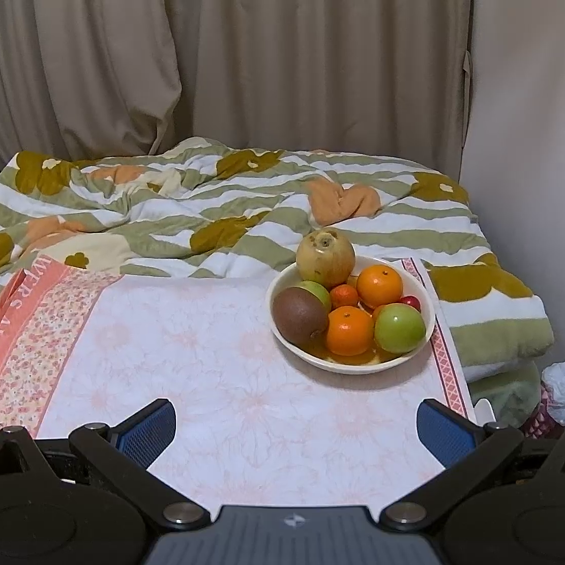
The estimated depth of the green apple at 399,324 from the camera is 0.370 metres.
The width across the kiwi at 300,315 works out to 0.053 metres.
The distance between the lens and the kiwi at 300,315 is 0.386 metres.
